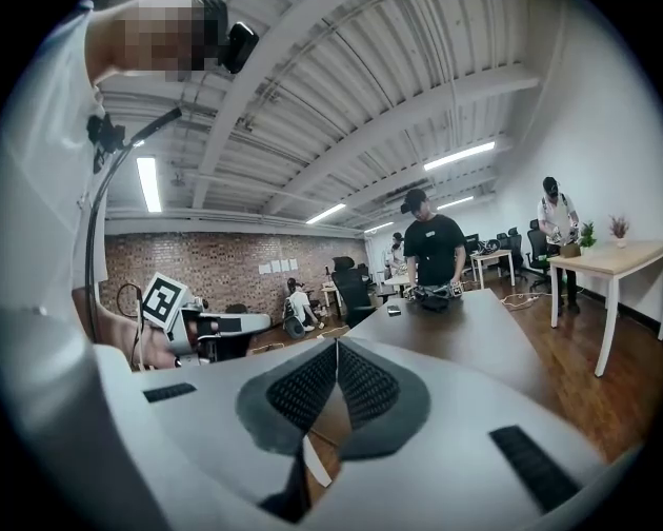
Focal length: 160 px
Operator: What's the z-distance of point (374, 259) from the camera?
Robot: Its depth is about 246.0 inches.
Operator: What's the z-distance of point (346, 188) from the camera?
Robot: Its depth is about 142.7 inches.
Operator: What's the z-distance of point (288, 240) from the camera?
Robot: Its depth is about 177.4 inches.
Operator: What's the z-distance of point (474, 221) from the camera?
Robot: Its depth is about 158.5 inches.
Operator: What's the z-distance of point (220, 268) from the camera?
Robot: Its depth is about 118.9 inches.
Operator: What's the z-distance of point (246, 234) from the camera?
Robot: Its depth is about 141.4 inches.
